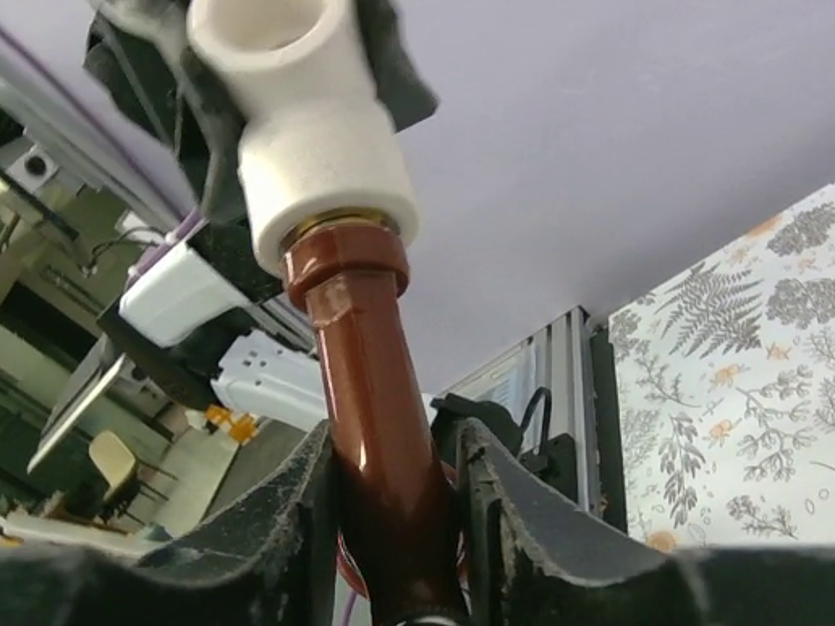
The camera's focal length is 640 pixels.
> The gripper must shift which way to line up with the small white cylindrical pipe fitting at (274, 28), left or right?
Left, I think.
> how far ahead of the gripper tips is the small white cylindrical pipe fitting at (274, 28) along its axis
About 55 mm, forward only.
